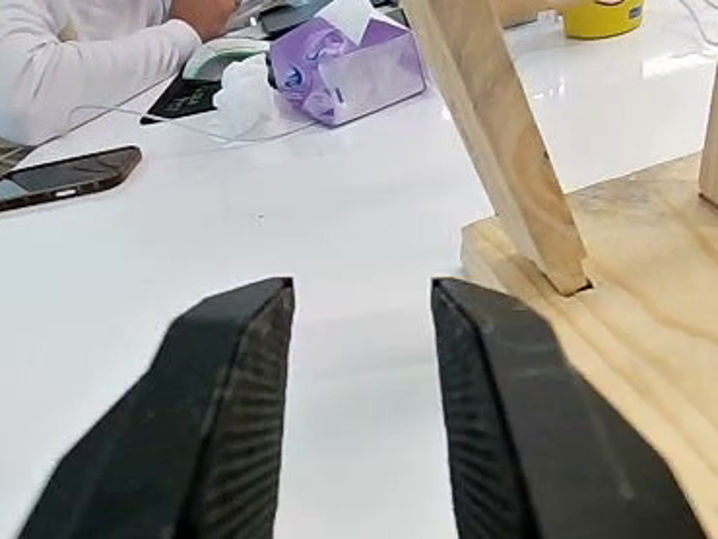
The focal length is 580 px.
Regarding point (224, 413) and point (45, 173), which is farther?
point (45, 173)

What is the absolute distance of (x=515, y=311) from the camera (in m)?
0.080

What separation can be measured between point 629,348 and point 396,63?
0.368 metres

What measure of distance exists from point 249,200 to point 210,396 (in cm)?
37.4

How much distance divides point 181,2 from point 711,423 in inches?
35.20

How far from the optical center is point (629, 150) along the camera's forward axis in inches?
14.15

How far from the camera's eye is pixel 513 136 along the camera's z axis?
7.44 inches

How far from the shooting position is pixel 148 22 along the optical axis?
923 millimetres

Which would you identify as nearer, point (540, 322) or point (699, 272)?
point (540, 322)

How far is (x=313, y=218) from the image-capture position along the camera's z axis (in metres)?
0.382

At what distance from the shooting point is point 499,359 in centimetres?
7.0

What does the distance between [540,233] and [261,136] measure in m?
0.372

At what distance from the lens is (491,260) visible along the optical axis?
0.835 feet

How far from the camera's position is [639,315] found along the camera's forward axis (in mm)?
216

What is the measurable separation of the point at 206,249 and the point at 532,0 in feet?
0.845

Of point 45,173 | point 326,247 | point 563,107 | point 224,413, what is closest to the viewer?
point 224,413

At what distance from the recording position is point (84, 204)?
0.492 meters

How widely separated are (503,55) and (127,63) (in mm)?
686

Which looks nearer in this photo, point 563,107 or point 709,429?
point 709,429

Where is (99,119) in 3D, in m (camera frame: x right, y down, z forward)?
(-0.314, -0.182, 0.706)

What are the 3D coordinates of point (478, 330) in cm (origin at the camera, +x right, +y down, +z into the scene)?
(1.5, 0.8, 7.5)

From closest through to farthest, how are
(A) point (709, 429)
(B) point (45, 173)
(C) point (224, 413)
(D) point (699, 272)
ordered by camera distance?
(C) point (224, 413) < (A) point (709, 429) < (D) point (699, 272) < (B) point (45, 173)

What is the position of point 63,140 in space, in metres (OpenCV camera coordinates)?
(-0.340, -0.149, 0.671)
